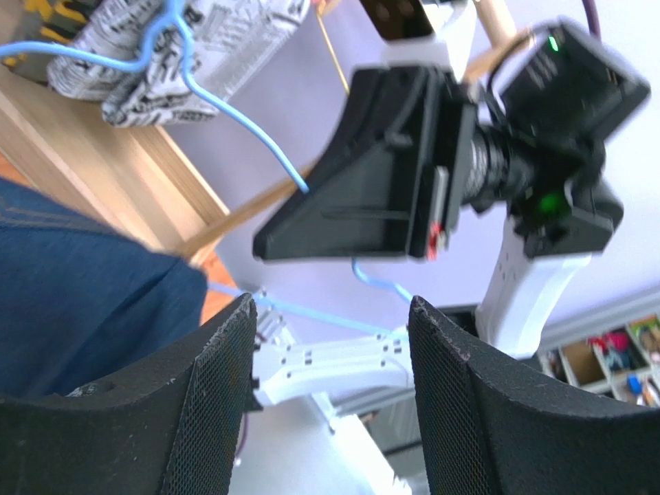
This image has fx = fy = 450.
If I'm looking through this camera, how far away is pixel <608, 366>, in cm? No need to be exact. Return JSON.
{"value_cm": 467}
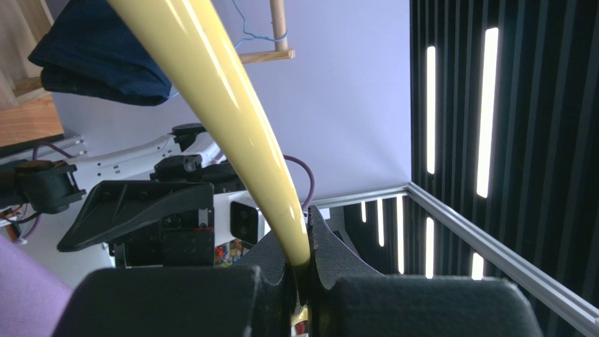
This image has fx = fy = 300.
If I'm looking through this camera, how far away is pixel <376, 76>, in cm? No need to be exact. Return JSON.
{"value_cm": 85}
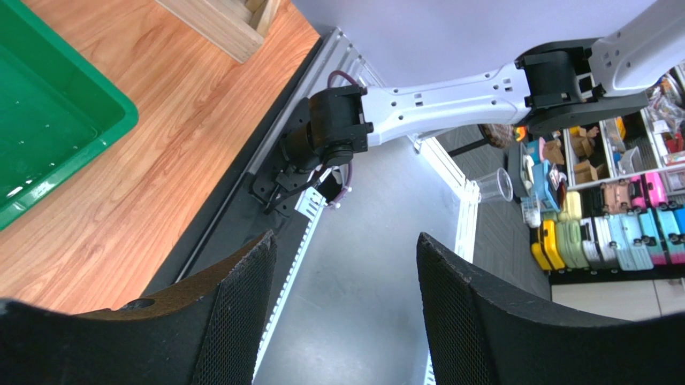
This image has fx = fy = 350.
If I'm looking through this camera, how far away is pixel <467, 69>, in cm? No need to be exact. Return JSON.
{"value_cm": 67}
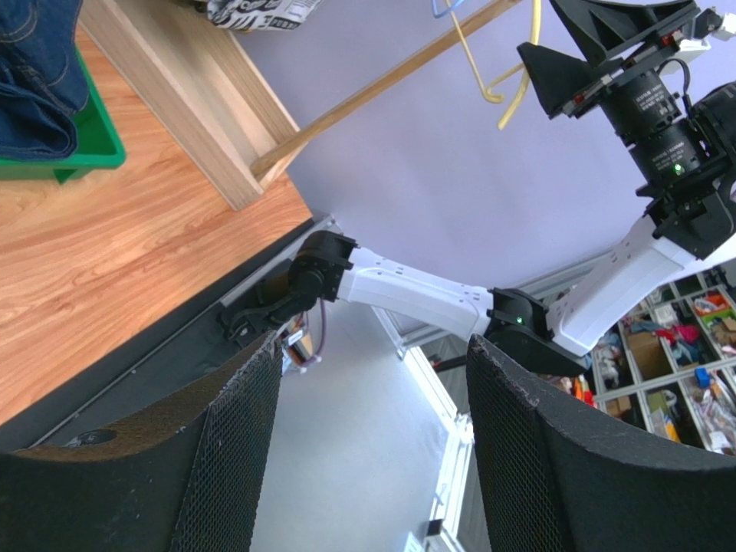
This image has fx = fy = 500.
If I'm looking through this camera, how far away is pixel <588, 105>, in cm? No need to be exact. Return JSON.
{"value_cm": 49}
